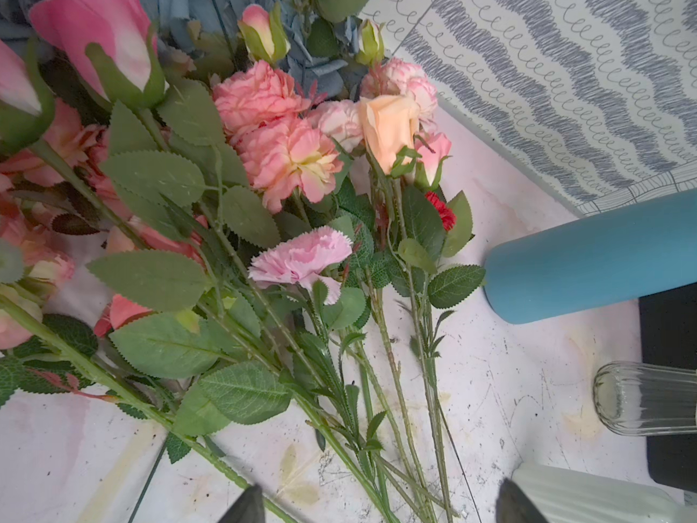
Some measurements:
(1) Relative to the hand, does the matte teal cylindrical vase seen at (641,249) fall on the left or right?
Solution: right
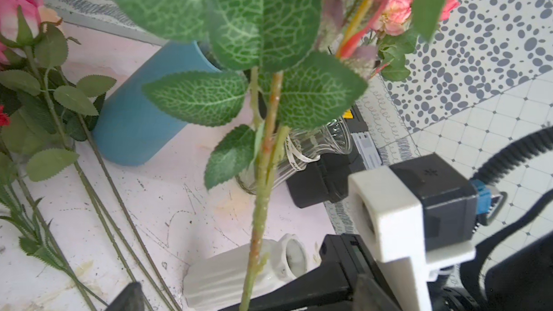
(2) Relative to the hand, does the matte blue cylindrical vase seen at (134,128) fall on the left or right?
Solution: left
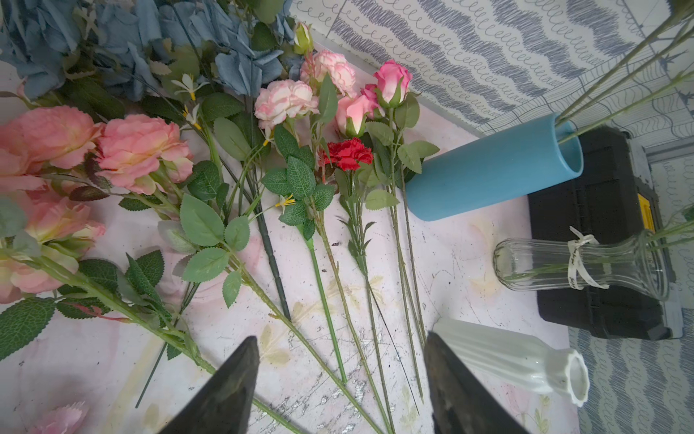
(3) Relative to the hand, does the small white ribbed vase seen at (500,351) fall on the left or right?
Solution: right
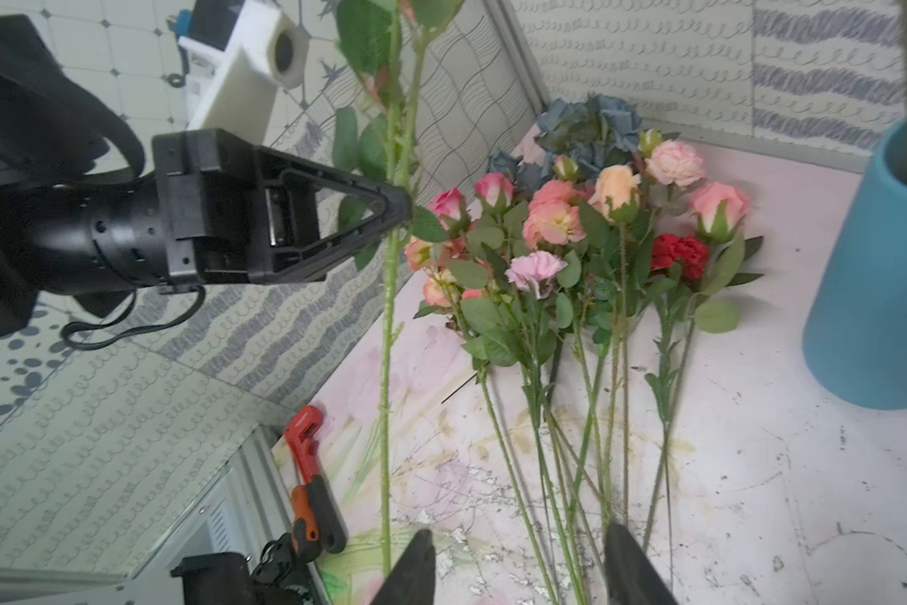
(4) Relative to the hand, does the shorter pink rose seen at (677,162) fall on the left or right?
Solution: right
